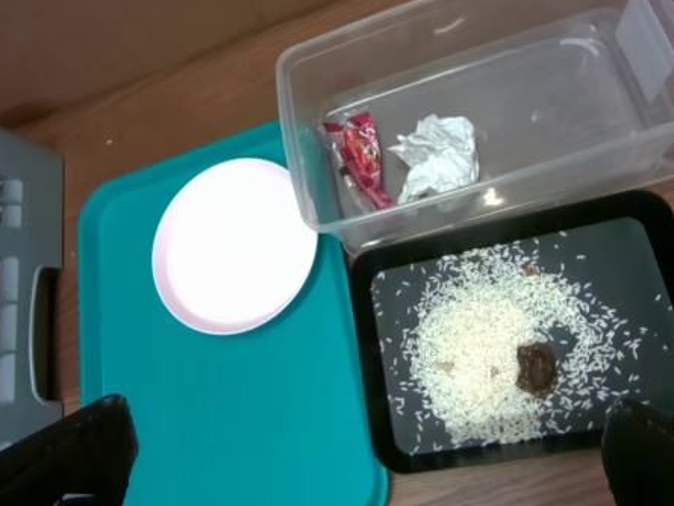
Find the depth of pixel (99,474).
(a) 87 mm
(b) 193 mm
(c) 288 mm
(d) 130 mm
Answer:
a
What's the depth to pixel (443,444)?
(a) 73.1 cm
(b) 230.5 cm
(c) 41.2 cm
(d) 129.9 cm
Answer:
c
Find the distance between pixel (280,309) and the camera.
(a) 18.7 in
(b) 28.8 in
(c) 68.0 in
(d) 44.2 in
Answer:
a
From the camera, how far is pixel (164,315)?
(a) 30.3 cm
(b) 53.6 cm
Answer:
b
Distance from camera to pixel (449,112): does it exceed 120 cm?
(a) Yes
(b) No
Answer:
b
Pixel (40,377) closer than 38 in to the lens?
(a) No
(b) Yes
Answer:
b
